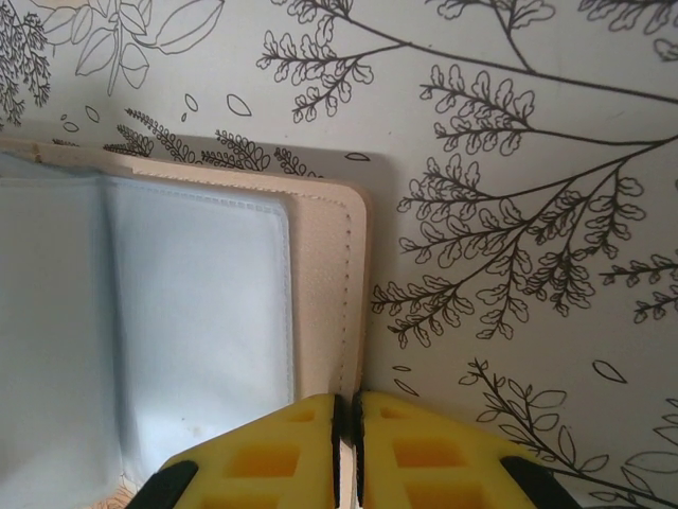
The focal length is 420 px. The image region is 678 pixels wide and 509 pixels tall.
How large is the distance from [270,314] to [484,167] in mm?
54

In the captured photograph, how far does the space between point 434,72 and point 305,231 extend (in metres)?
0.038

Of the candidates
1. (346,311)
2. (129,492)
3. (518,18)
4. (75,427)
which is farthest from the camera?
(129,492)

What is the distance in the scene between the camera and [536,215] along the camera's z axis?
2.70 inches

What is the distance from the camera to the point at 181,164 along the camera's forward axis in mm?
95

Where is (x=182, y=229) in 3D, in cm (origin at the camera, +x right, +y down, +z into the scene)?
(-3.7, -0.6, 9.6)

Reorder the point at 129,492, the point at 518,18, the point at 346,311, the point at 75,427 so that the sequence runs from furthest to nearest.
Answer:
the point at 129,492 → the point at 75,427 → the point at 346,311 → the point at 518,18

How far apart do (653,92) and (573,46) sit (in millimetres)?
13

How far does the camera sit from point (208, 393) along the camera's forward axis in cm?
10.6

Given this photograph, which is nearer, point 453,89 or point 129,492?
point 453,89

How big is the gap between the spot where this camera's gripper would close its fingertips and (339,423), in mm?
3

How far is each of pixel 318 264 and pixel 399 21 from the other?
1.85 inches

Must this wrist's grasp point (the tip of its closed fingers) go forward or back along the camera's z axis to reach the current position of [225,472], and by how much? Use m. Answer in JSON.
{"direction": "back", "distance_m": 0.031}

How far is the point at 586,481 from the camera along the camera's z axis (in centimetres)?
7.6

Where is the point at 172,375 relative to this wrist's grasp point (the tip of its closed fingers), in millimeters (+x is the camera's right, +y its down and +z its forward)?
(-47, -3, 18)

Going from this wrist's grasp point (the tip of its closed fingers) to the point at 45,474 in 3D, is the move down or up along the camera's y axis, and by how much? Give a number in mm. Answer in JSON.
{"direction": "down", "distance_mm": 23}

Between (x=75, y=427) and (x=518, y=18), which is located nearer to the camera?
(x=518, y=18)

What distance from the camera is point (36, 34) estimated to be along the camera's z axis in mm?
108

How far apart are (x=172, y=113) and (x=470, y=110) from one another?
67 millimetres

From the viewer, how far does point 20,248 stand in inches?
3.77

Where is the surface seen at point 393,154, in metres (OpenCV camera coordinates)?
(0.009, -0.018, 0.076)

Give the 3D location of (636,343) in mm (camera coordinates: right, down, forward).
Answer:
(48, 15, 67)

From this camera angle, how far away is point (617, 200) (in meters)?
0.063

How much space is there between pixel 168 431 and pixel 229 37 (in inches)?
4.13

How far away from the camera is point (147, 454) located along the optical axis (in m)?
0.128

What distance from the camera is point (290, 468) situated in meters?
0.072

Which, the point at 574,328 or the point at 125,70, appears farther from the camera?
the point at 125,70
